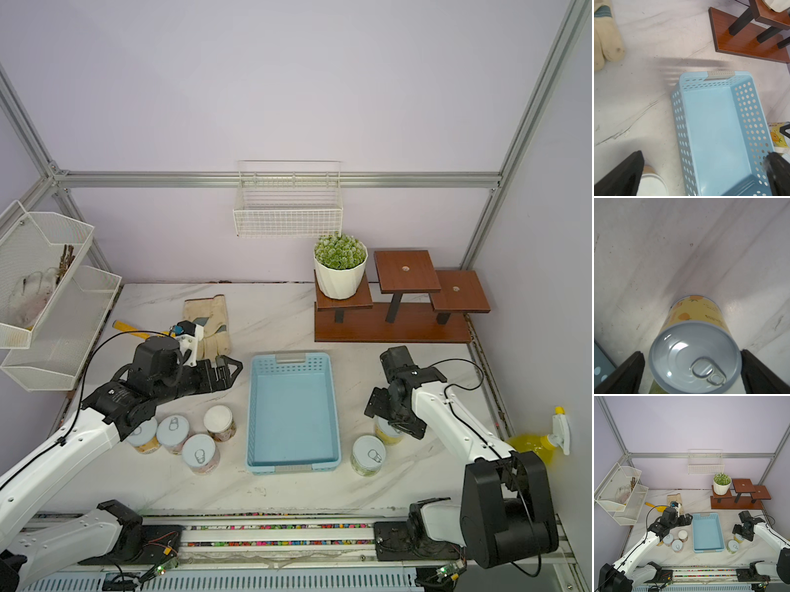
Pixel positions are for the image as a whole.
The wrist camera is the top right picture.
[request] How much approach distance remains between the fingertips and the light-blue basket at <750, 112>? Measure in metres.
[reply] 0.219 m.
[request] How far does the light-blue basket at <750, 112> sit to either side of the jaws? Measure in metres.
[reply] Right: 0.119 m.
